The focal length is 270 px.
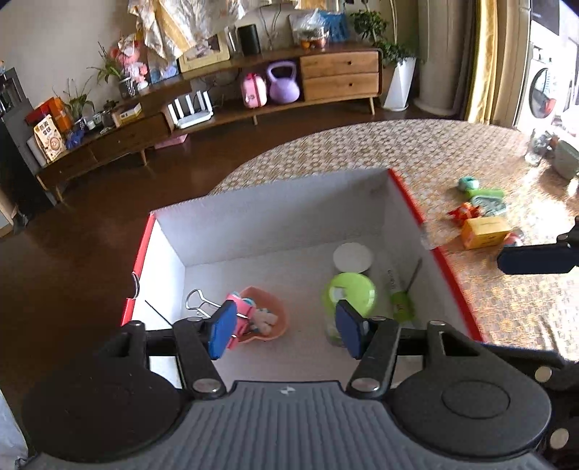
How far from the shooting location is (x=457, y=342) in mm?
72

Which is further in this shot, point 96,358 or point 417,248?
point 417,248

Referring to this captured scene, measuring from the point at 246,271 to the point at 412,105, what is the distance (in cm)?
193.8

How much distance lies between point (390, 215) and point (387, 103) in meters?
1.68

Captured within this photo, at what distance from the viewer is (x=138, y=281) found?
0.23 metres

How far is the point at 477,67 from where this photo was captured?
107.5 centimetres

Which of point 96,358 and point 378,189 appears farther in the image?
point 378,189

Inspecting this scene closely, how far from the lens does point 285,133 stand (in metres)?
1.56

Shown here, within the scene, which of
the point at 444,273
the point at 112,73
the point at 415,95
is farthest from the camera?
the point at 415,95

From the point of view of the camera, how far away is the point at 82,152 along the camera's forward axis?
52.78 inches

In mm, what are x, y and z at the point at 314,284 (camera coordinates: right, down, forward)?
(32, 52, 315)

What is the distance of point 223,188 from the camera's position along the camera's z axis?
1.538ft

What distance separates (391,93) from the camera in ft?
4.98

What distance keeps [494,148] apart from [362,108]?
1404 mm

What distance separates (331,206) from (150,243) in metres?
0.21

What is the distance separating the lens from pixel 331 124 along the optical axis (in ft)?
5.16

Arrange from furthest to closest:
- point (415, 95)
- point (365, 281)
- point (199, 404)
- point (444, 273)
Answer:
point (415, 95) > point (365, 281) > point (444, 273) > point (199, 404)

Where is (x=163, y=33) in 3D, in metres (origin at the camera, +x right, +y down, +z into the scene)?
(-0.736, -1.233, 1.126)

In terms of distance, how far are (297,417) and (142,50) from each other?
6.299 feet

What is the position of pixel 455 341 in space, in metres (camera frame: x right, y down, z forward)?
(0.056, 0.034, 0.073)

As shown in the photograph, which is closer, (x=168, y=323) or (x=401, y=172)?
(x=168, y=323)

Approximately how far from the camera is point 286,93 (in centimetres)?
141.5

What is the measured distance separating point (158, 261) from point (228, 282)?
0.09 m
